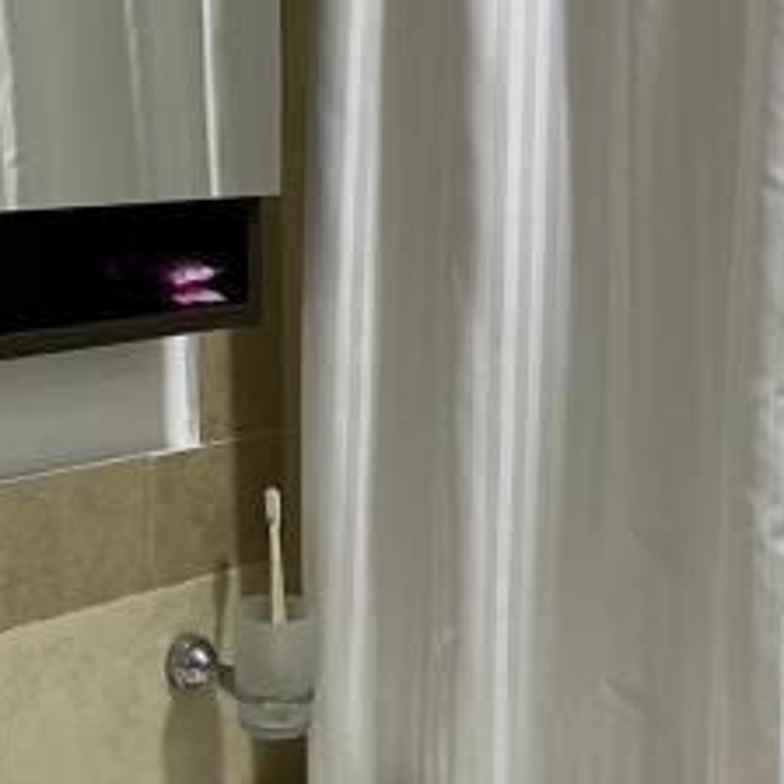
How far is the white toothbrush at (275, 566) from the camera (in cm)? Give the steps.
Edge pixels: (271, 486), (279, 627)
Physical size parallel to the image plane ≈ 12.2 cm
Size in pixels = sqrt((279 - 271)^2 + (627 - 486)^2) = 141 px
Focal length ≈ 2090 px
Distance from the camera = focal length * physical size / size in pixels = 2090 * 12.2 / 141 = 180.8 cm
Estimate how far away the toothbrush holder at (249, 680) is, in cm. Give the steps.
Edge pixels: (164, 670), (316, 670)
Physical size parallel to the image plane ≈ 13.1 cm
Size in pixels = 316 - 164 = 152 px
Distance from the camera = focal length * physical size / size in pixels = 2090 * 13.1 / 152 = 180.1 cm
